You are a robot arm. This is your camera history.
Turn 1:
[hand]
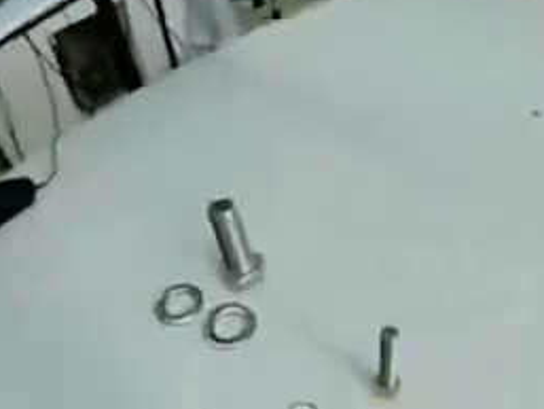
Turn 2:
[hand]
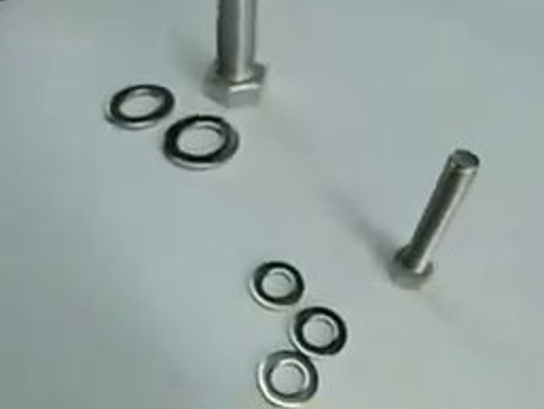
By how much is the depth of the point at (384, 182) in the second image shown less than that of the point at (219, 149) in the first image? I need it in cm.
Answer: 25.9 cm
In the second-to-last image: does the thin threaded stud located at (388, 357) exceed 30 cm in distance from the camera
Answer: no
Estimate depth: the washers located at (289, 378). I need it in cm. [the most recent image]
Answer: 13.7 cm
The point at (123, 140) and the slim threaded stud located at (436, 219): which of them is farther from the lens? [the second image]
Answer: the point at (123, 140)
